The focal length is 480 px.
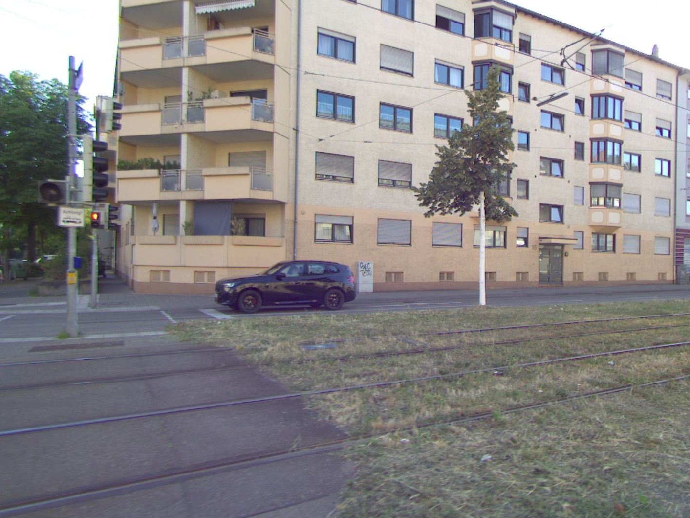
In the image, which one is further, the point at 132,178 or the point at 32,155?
the point at 32,155

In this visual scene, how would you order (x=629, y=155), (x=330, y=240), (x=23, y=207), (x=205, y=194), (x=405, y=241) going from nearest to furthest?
(x=205, y=194) → (x=330, y=240) → (x=405, y=241) → (x=629, y=155) → (x=23, y=207)

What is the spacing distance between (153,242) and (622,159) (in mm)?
32195

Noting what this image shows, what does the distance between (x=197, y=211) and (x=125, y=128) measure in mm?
4858

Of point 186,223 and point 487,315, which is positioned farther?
point 186,223

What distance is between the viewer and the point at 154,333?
30.5 ft

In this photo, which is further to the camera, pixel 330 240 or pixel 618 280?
pixel 618 280

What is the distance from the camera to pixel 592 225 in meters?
30.1

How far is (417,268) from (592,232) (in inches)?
555

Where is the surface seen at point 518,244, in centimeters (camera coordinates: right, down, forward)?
(1027, -81, 2757)

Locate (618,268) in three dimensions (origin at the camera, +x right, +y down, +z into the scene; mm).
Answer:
(18793, 633, 31339)

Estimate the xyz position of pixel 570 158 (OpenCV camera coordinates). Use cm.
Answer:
(1431, -613, 2925)

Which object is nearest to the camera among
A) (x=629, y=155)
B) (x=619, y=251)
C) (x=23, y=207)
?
(x=619, y=251)

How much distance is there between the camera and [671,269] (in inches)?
1326

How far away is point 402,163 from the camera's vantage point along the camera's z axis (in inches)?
957

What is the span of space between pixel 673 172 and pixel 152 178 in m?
35.4

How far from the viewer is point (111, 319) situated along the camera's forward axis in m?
12.5

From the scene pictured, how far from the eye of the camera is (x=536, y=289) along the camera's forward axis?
24526mm

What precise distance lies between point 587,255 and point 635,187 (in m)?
6.92

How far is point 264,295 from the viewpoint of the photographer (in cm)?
1578

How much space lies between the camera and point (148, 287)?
2217 cm

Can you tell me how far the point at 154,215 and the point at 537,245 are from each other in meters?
21.3

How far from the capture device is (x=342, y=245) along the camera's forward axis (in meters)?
23.0
